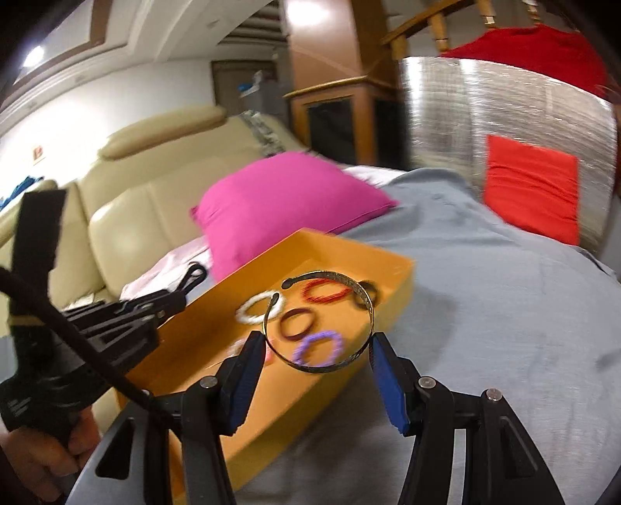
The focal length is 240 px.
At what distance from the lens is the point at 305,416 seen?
17.9 cm

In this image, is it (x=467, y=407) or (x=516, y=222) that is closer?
(x=467, y=407)

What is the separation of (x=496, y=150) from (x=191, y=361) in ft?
3.511

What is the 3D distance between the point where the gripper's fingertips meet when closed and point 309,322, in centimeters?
17.0

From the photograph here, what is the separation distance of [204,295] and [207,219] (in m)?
0.225

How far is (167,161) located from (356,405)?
83.5 centimetres

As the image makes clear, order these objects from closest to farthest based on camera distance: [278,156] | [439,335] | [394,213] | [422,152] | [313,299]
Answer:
[439,335] → [313,299] → [394,213] → [278,156] → [422,152]

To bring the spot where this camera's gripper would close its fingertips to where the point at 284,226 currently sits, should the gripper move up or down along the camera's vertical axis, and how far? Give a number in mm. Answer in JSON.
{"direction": "up", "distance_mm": 115}

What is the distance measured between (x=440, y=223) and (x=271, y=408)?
1.644ft

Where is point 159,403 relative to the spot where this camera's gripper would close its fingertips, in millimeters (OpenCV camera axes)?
(-58, 11, -65)

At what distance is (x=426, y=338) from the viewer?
0.855 ft

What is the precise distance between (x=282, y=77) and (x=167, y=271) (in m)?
5.217

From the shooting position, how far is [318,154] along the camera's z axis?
3.393ft

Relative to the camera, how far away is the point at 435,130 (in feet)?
2.583

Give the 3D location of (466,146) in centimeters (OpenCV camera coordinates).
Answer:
(62.5, -52.1, 73.1)

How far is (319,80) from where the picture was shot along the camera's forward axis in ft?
2.622

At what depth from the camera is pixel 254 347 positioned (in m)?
0.106

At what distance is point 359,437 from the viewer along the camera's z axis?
6.89 inches

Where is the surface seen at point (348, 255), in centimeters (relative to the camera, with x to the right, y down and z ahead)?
(5.0, -2.7, 34.6)

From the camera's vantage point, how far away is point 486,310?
26.8cm

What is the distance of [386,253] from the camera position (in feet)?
0.970

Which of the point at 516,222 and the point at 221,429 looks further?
the point at 516,222

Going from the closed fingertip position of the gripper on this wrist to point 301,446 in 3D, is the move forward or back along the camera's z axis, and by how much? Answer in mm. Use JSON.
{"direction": "forward", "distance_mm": 46}

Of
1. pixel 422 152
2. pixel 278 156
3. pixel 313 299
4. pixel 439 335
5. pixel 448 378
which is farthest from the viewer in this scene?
pixel 422 152

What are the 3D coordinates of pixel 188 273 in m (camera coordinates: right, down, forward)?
(-0.113, 0.000, 0.195)

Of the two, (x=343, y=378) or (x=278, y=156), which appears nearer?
(x=343, y=378)

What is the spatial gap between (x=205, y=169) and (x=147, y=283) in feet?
1.304
